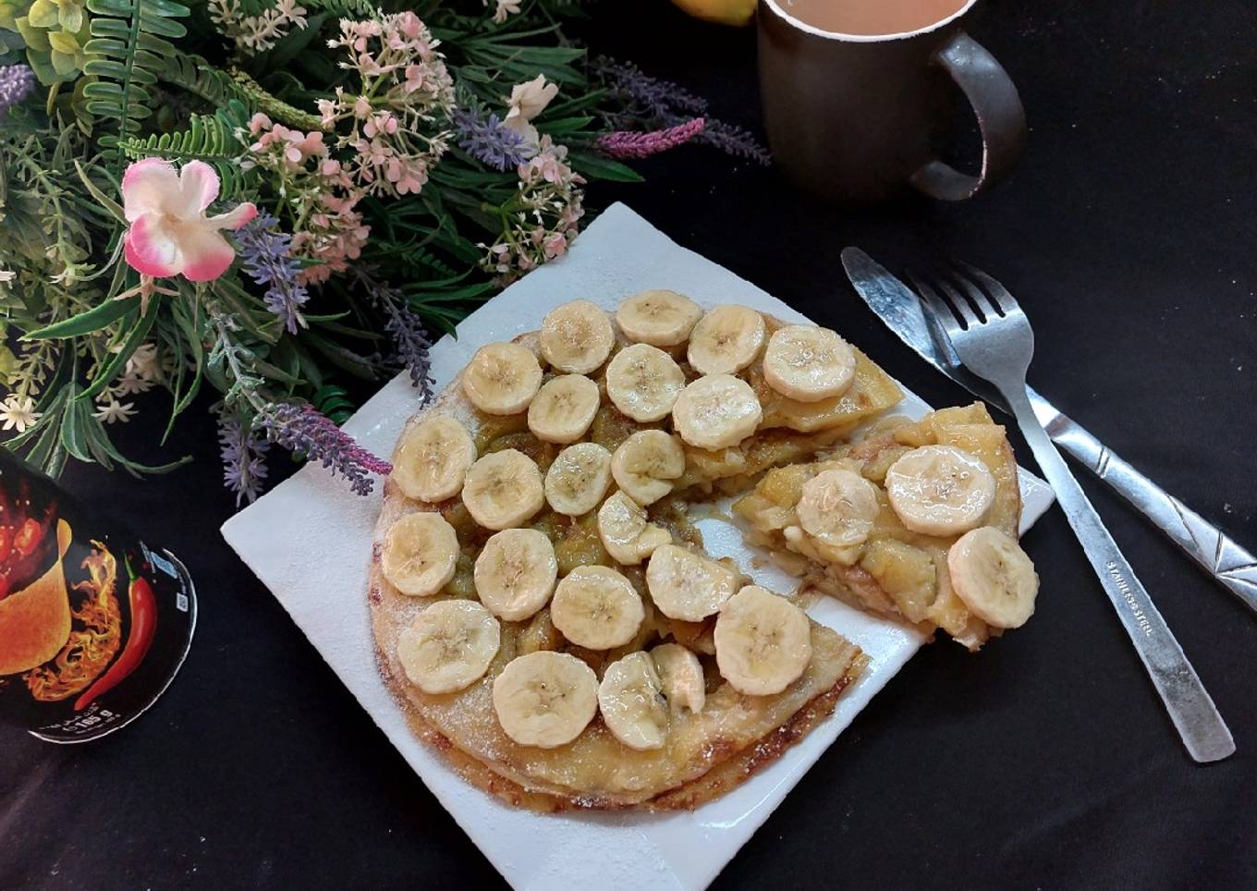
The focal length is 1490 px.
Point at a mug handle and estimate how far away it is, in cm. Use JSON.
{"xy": [989, 119], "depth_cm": 50.4}
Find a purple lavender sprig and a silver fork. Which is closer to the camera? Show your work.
Purple lavender sprig: at (670, 109), depth ≈ 62.0 cm
Silver fork: at (1007, 366), depth ≈ 53.0 cm
Comparison: 53.0 < 62.0
Answer: silver fork
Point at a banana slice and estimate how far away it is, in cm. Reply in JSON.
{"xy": [940, 490], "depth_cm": 47.3}
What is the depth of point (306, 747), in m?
0.486
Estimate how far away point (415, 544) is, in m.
0.485
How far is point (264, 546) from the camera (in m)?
0.497
